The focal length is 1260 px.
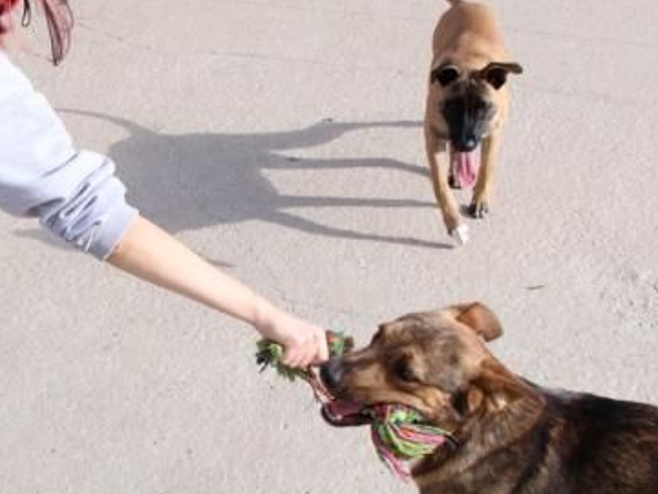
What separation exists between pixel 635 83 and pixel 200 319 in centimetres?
288

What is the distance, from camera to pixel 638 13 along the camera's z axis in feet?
22.9

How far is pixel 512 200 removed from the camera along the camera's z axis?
4971 millimetres

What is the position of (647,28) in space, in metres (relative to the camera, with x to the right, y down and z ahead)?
(1.62, -1.12, 6.78)

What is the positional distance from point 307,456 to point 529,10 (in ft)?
13.6

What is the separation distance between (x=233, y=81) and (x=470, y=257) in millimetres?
1877

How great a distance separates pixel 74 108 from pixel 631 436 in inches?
140

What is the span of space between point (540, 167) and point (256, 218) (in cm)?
122

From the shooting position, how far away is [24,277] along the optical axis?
4.29 m

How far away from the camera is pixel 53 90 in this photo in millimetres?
5745

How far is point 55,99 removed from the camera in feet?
18.6

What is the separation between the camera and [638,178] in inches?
203

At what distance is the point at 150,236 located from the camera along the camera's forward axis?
2335 mm

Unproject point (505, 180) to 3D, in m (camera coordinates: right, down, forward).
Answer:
(0.69, -0.26, 5.13)

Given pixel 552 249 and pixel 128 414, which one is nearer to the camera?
pixel 128 414

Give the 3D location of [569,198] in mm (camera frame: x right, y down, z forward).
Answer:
(906, -183, 4996)

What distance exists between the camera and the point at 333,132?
549 cm

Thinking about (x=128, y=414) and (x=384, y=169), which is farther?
(x=384, y=169)

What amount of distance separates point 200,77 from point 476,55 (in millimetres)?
1555

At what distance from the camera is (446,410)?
2.64 metres
